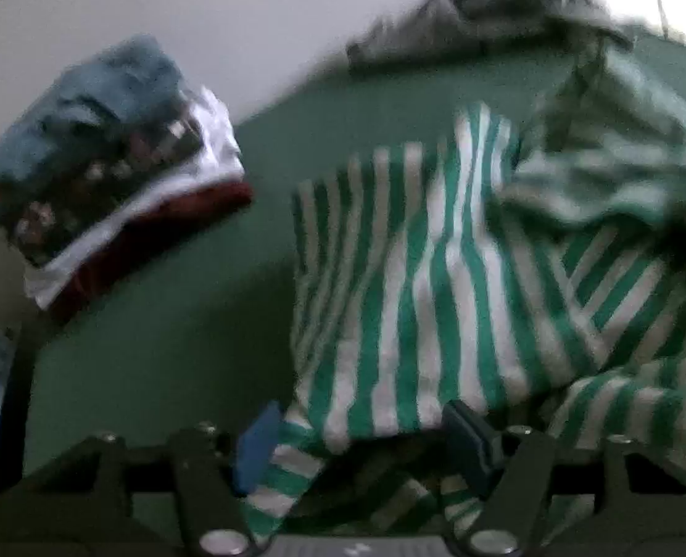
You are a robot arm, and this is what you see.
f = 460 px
What's the range from the camera to the point at <139, 424>? A rough figure will do. 29 cm.
What depth does the camera see the point at <130, 23> at? A rough figure will do. 47 cm.
What's the depth to the point at <166, 66>? A rough figure will do. 35 cm.
What's the camera depth reading for the point at <69, 271>? A rough figure will do. 40 cm.
For this image, is the camera closer to the point at <497, 556> or not, when compared with the point at <573, 44>? Yes.
How far does the point at <519, 73> lie from the point of view of this shot? A rough figure will do. 42 cm.
